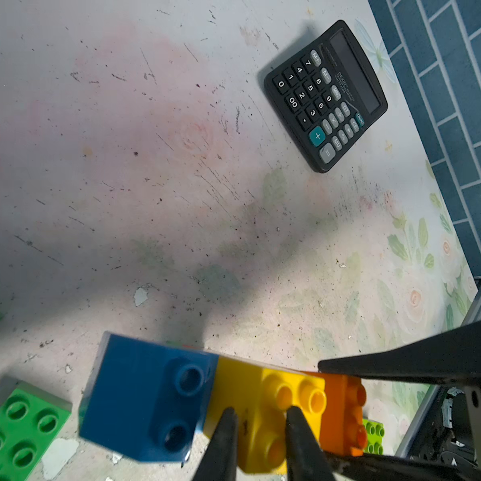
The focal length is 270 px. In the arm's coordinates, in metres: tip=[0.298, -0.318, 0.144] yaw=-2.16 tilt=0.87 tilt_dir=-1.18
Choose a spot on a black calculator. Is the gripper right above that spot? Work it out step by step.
Black calculator: at (322, 89)
Where the gripper would land: (261, 410)
Offset right in the image ≈ 0.152 m
Offset up in the image ≈ 0.280 m
Image right, in the arm's axes = (cos(yaw), sin(yaw)) = (cos(-2.16), sin(-2.16)) = (-0.556, -0.831)
Image up, in the arm's axes = (-sin(yaw), cos(yaw)) = (0.831, -0.556)
Move = offset right · image right + offset up · image up = 0.152 · (-0.556, -0.831) + 0.280 · (0.831, -0.556) = (0.148, -0.282) m
Goal = tip + move = (0.298, -0.318) + (0.148, -0.282) = (0.446, -0.600) m
Length of the move = √(0.148² + (-0.282)²) = 0.318 m
Lined up (within 0.02 m)? 0.318 ≥ 0.02, so no
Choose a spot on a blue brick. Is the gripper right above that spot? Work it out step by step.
Blue brick: at (146, 398)
Where the gripper would land: (261, 410)
Offset right in the image ≈ -0.036 m
Offset up in the image ≈ 0.006 m
Image right, in the arm's axes = (cos(yaw), sin(yaw)) = (cos(-2.16), sin(-2.16)) = (-0.556, -0.831)
Image up, in the arm's axes = (-sin(yaw), cos(yaw)) = (0.831, -0.556)
Move = offset right · image right + offset up · image up = -0.036 · (-0.556, -0.831) + 0.006 · (0.831, -0.556) = (0.025, 0.027) m
Goal = tip + move = (0.298, -0.318) + (0.025, 0.027) = (0.323, -0.291) m
Length of the move = √(0.025² + 0.027²) = 0.037 m
Lined up (within 0.02 m)? 0.037 ≥ 0.02, so no
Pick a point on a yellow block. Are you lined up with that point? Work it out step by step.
Yellow block: at (258, 389)
Where the gripper would land: (261, 410)
Offset right in the image ≈ -0.006 m
Offset up in the image ≈ 0.008 m
Image right, in the arm's axes = (cos(yaw), sin(yaw)) = (cos(-2.16), sin(-2.16)) = (-0.556, -0.831)
Image up, in the arm's axes = (-sin(yaw), cos(yaw)) = (0.831, -0.556)
Move = offset right · image right + offset up · image up = -0.006 · (-0.556, -0.831) + 0.008 · (0.831, -0.556) = (0.010, 0.001) m
Goal = tip + move = (0.298, -0.318) + (0.010, 0.001) = (0.308, -0.317) m
Length of the move = √(0.010² + 0.001²) = 0.010 m
Lined up (within 0.02 m)? 0.010 < 0.02, so yes
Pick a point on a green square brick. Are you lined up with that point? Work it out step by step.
Green square brick: at (2, 456)
Where the gripper would land: (261, 410)
Offset right in the image ≈ -0.083 m
Offset up in the image ≈ -0.034 m
Image right, in the arm's axes = (cos(yaw), sin(yaw)) = (cos(-2.16), sin(-2.16)) = (-0.556, -0.831)
Image up, in the arm's axes = (-sin(yaw), cos(yaw)) = (0.831, -0.556)
Move = offset right · image right + offset up · image up = -0.083 · (-0.556, -0.831) + (-0.034) · (0.831, -0.556) = (0.018, 0.088) m
Goal = tip + move = (0.298, -0.318) + (0.018, 0.088) = (0.316, -0.230) m
Length of the move = √(0.018² + 0.088²) = 0.090 m
Lined up (within 0.02 m)? 0.090 ≥ 0.02, so no
